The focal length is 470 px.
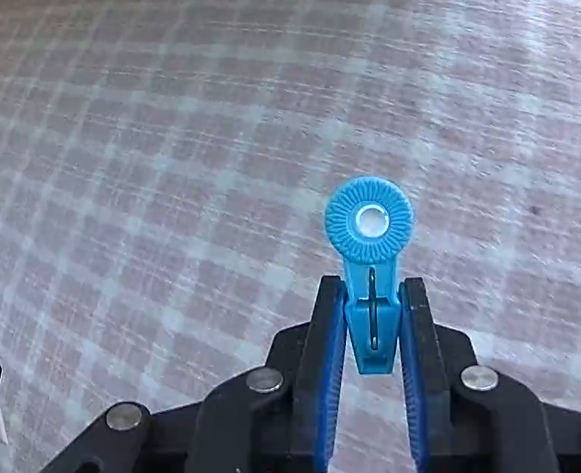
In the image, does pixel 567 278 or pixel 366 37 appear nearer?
pixel 567 278

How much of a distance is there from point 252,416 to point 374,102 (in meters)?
0.198

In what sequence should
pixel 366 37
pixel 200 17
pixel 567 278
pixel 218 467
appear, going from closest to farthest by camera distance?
1. pixel 218 467
2. pixel 567 278
3. pixel 366 37
4. pixel 200 17

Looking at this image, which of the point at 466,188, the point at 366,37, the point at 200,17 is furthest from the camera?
the point at 200,17

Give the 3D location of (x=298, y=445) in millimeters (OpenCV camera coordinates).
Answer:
(0, 34, 70)

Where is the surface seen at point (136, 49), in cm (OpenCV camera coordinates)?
(-12.0, -13.4, 31.4)

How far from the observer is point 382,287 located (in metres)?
0.111

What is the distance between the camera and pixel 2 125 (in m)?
0.356

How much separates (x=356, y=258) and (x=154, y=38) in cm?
27.8

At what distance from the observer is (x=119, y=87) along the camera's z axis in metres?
0.309

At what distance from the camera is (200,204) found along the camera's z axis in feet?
0.843

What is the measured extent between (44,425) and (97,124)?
20.9 centimetres

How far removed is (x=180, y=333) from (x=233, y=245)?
0.056m

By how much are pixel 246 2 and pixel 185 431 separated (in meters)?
0.287

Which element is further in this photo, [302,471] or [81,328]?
[81,328]

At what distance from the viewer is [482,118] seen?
214 mm

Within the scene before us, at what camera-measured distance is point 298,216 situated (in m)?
0.235

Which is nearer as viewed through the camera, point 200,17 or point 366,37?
point 366,37

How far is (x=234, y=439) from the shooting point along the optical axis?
68 mm

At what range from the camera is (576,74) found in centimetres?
20.1

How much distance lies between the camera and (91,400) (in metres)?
0.250

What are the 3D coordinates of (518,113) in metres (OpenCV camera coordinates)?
(0.114, -0.061, 0.208)

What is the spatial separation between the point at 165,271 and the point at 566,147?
22.1cm
